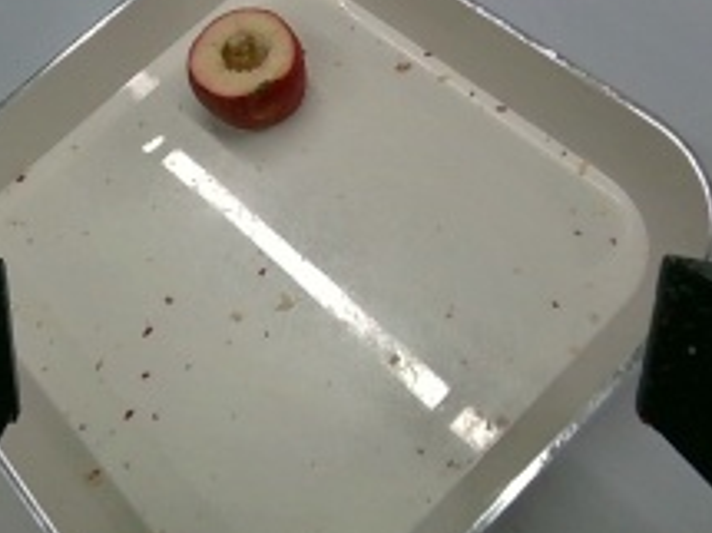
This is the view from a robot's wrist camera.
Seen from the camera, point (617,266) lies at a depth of 0.168 meters.
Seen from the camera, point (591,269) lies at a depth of 0.168 meters.
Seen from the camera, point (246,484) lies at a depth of 0.155 meters.
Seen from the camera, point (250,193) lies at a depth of 0.180 meters.
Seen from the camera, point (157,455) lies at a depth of 0.158 meters.
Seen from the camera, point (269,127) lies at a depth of 0.186 meters.
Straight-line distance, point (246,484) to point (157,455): 0.021 meters.
